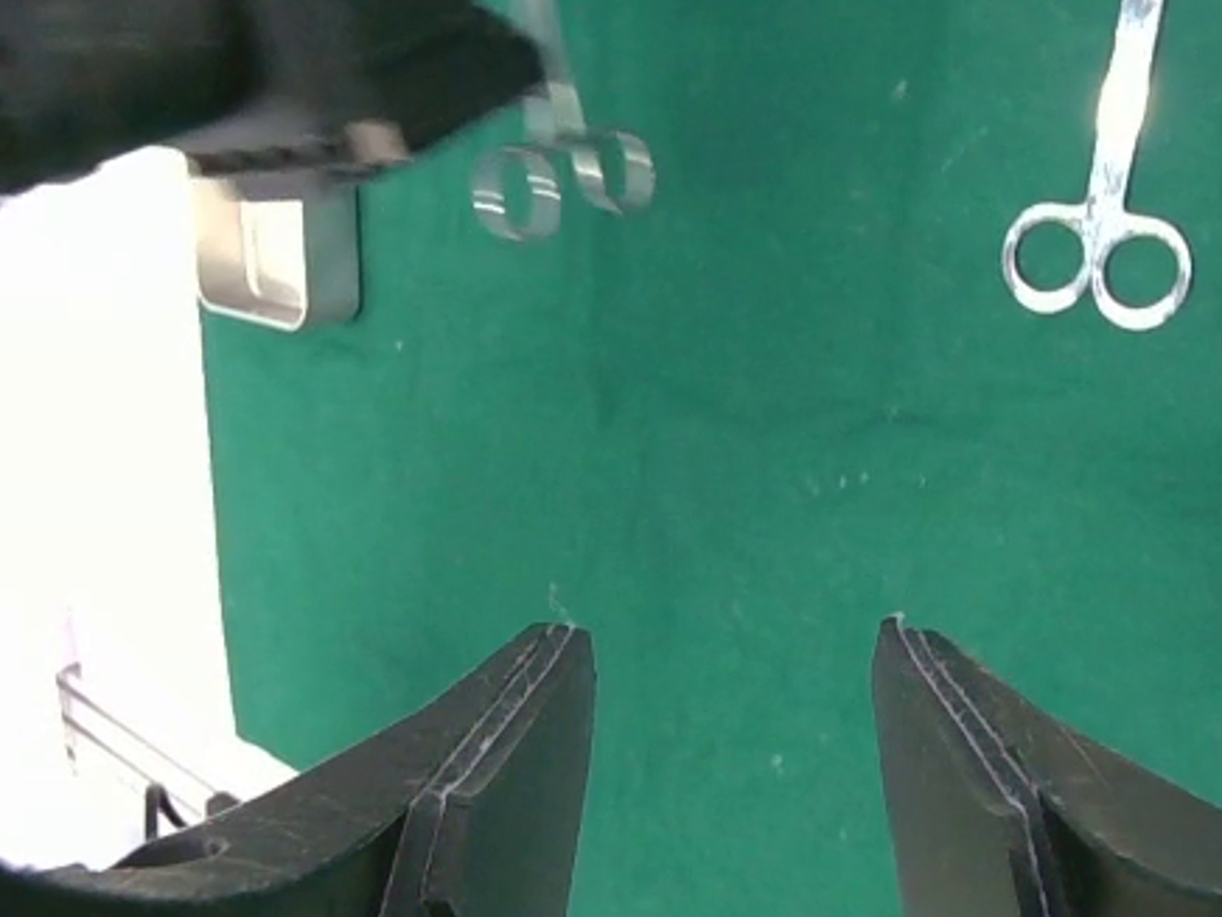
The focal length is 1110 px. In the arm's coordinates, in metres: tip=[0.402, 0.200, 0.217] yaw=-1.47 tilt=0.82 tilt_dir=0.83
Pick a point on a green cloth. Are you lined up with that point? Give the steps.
Green cloth: at (744, 422)
Going straight down, the gripper lands at: (1146, 393)
Error right in the picture ≈ -0.136 m
Error up in the picture ≈ -0.027 m
Picture right, in the arm's axes = (cos(yaw), sin(yaw)) = (cos(-1.47), sin(-1.47)) = (0.101, -0.995)
Picture up, in the arm's axes = (-sin(yaw), cos(yaw)) = (0.995, 0.101)
Move = error right · picture right + error up · picture up = -0.136 · (0.101, -0.995) + (-0.027) · (0.995, 0.101) = (-0.041, 0.133) m
Goal = tip + move = (0.402, 0.200) + (-0.041, 0.133) = (0.361, 0.333) m
Distance to move = √((-0.041)² + 0.133²) = 0.139 m
Lined up (within 0.02 m)? 0.139 ≥ 0.02, so no
